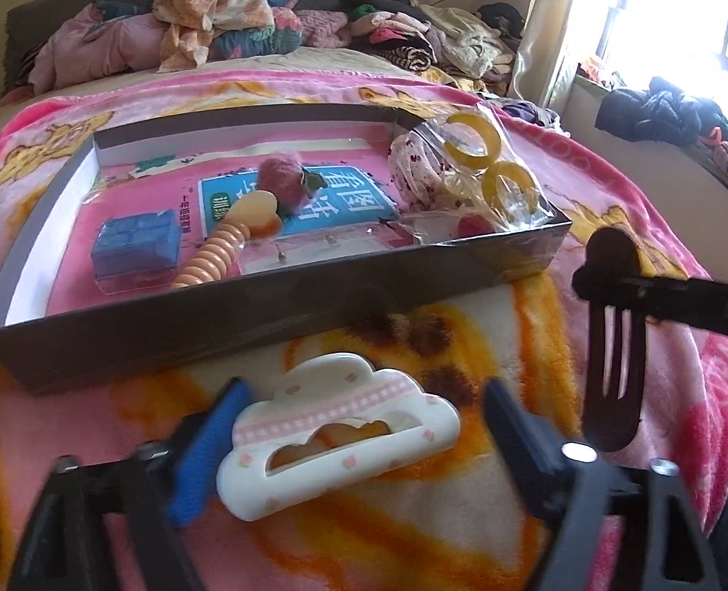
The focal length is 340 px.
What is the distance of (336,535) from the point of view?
0.290 ft

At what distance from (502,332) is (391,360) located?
6.4 cm

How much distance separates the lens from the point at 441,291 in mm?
157

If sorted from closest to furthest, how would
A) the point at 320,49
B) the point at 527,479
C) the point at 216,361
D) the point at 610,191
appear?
the point at 527,479, the point at 216,361, the point at 610,191, the point at 320,49

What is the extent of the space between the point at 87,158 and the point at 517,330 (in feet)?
1.062

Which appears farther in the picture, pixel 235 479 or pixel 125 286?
pixel 125 286

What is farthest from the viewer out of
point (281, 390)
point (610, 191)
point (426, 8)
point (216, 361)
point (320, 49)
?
point (426, 8)

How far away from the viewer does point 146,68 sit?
744mm

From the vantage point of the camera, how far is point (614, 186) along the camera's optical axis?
0.379 m

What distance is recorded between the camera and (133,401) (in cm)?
10.1

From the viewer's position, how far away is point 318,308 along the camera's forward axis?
12.6 centimetres

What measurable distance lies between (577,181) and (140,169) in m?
0.500

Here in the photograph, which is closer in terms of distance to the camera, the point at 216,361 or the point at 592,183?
the point at 216,361

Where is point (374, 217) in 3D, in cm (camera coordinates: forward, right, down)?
(20.6, 0.7, -4.8)

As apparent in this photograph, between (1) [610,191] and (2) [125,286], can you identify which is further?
(1) [610,191]

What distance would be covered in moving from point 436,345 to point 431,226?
0.208 feet

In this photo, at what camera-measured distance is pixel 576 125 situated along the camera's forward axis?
1.370 m

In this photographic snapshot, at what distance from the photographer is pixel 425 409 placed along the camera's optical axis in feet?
0.334

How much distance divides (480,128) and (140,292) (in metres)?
0.199

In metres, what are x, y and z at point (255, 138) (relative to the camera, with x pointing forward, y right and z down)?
(0.269, -0.097, -0.141)

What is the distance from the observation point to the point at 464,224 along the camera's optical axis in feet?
0.563

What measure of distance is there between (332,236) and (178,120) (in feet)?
0.634

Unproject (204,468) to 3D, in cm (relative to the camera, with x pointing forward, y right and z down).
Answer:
(7.1, -4.0, 4.4)
